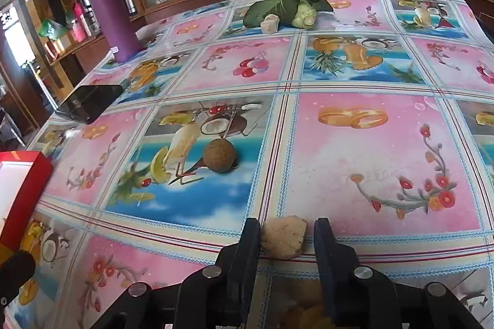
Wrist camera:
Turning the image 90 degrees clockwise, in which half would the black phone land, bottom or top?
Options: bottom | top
top
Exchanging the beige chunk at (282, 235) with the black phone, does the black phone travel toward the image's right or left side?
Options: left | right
right
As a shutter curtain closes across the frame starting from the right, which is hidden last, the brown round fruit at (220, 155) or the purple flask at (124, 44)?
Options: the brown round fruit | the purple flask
the purple flask
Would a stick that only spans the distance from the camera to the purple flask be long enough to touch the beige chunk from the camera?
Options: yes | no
yes
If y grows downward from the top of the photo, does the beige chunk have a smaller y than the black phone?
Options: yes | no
no
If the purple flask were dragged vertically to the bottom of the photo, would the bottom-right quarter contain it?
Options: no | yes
no
